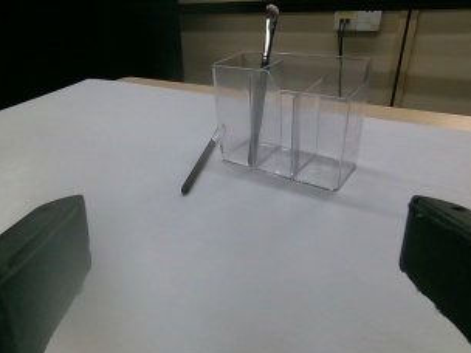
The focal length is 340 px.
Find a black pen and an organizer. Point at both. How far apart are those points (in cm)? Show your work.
Black pen: pixel (194, 174), depth: about 33.6 cm
Organizer: pixel (288, 104), depth: about 27.9 cm
Difference across the image: about 9.9 cm
Depth difference = 33.6 - 27.9 = 5.7 cm
Total distance = sqrt(difference across the image^2 + depth difference^2) = sqrt(9.9^2 + 5.7^2) = 11.4 cm
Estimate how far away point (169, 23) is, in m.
1.36
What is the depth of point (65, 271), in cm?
7.7
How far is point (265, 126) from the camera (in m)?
0.30
